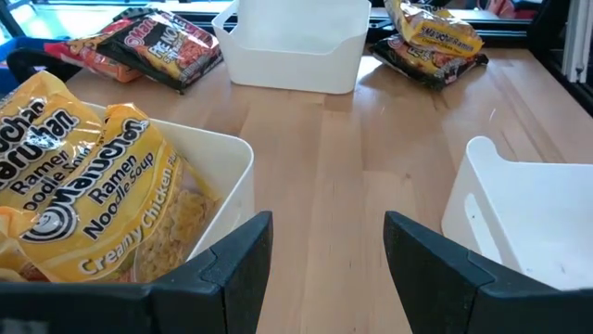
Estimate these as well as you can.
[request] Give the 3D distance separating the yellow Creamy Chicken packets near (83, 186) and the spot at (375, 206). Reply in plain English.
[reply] roughly 0.221 m
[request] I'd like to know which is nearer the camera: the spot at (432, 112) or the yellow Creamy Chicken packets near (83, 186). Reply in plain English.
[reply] The yellow Creamy Chicken packets near (83, 186), I think.
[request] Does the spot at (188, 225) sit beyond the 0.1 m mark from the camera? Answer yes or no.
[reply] yes
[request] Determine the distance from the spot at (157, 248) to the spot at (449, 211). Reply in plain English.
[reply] Close to 0.220 m.
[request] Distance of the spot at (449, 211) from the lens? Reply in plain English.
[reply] 0.240 m from the camera.
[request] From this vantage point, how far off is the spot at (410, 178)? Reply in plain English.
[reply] The spot at (410, 178) sits about 0.299 m away.
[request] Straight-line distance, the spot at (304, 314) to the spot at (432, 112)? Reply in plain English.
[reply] The distance is about 0.290 m.
